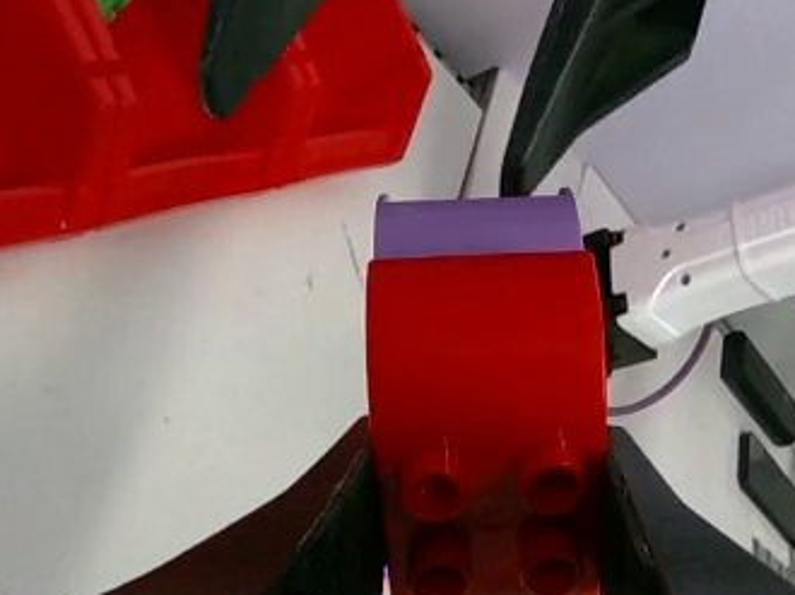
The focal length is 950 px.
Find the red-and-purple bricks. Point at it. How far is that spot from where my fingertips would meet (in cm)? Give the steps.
Where the fingertips would meet: at (496, 438), depth ≈ 14.9 cm
Red-and-purple bricks: at (490, 417), depth ≈ 12.7 cm
Forward = object depth - fingertip depth = 12.7 - 14.9 = -2.2 cm
Right of the fingertips ≈ 0.0 cm
Down from the fingertips ≈ -0.5 cm
Straight-line distance = √(forward² + right² + down²) = √((-2.2)² + 0.0² + (-0.5)²) = 2.3 cm
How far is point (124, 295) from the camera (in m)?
0.465
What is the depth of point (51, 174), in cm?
41.5
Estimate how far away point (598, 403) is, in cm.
12.9
